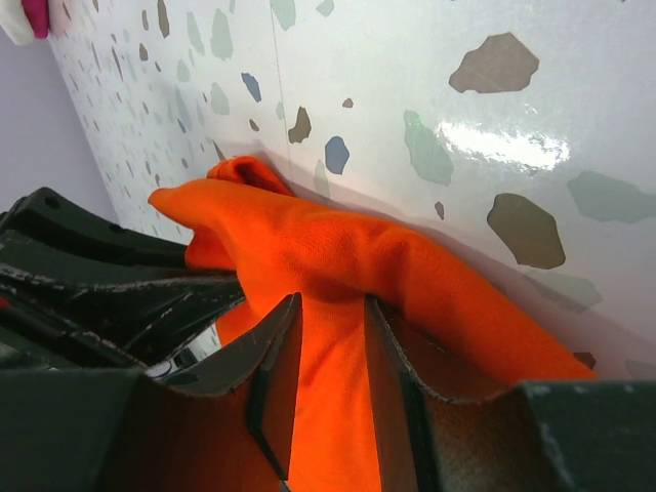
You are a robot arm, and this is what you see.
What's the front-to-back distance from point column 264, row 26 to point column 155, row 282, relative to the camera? From the camera, point column 155, row 282 is more distant than point column 264, row 26 by 57 mm.
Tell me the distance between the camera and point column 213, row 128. Looking through the camera, point column 213, row 128 is about 218 mm away.
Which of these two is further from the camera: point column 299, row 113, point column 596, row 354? Comparing how far point column 299, row 113 and point column 596, row 354 are from the camera, the farther is point column 299, row 113.
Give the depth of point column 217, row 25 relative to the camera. The photo places point column 217, row 25 at a depth of 171 mm.
